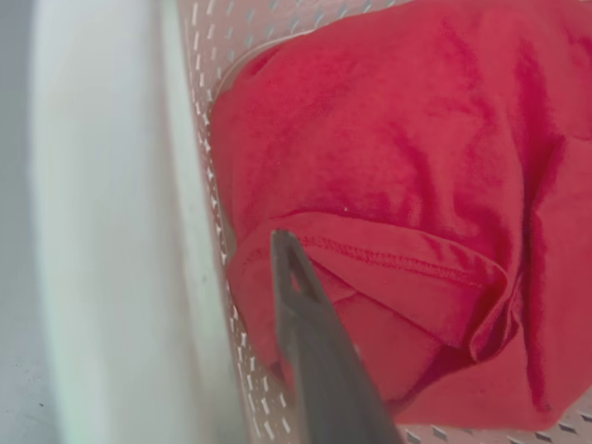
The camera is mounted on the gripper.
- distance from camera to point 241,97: 23.7 centimetres
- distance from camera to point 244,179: 23.1 centimetres
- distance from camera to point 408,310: 20.4 centimetres
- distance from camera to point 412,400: 20.6 centimetres
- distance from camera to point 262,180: 23.0 centimetres
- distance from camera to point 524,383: 18.0 centimetres
